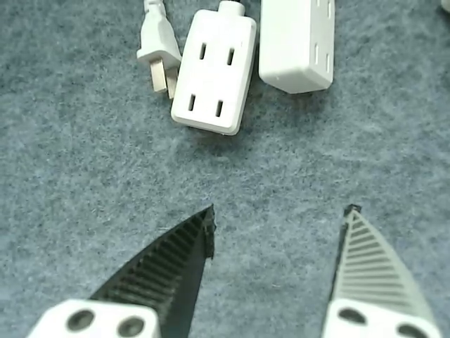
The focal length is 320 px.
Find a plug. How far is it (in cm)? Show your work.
Pixel: (216, 66)
Edges: (183, 57), (251, 72)
Apparent span = √((251 - 183)² + (72 - 57)²) = 70 px
Actual span ≈ 2.9 cm
Depth = focal length × actual span / apparent span = 320 × 2.9 / 70 = 13.3 cm
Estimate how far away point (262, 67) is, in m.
0.122
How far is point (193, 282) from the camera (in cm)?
10.4
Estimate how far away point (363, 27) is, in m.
0.140
